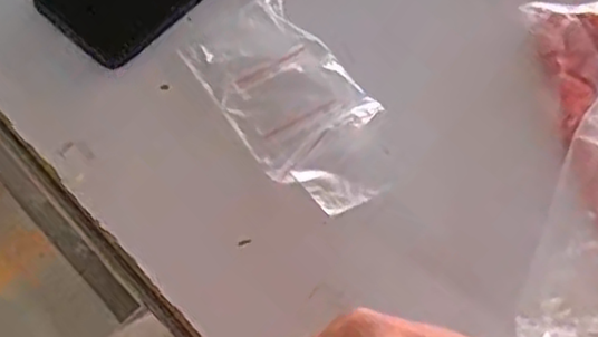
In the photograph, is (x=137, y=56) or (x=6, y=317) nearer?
(x=137, y=56)

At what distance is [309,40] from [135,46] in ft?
0.352

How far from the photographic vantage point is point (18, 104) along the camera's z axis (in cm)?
43.6

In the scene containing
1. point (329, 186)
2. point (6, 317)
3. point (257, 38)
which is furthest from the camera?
point (6, 317)

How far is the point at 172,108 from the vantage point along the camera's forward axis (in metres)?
0.440

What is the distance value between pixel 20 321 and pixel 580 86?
3.604 feet

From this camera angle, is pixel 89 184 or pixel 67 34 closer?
pixel 89 184

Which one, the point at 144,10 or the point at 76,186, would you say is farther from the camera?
the point at 144,10

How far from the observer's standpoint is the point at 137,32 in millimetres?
463

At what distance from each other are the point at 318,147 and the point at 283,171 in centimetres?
2.4

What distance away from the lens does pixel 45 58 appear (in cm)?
45.0

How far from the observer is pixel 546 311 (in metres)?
0.388

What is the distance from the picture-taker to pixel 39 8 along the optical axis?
461mm

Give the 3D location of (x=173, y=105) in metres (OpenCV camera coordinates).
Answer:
(-0.074, -0.037, 0.441)

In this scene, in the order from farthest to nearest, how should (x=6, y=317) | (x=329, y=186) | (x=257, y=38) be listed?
1. (x=6, y=317)
2. (x=257, y=38)
3. (x=329, y=186)

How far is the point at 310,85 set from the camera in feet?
1.470

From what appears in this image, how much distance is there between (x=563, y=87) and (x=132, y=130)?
25.6cm

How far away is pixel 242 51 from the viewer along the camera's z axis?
456 millimetres

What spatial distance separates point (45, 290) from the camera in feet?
4.227

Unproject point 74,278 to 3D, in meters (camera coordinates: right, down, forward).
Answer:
(-0.390, 0.191, 1.286)

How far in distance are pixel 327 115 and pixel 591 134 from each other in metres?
0.142

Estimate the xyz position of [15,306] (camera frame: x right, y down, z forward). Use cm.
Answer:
(-49.6, 24.1, 129.0)

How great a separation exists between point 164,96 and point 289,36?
0.085m
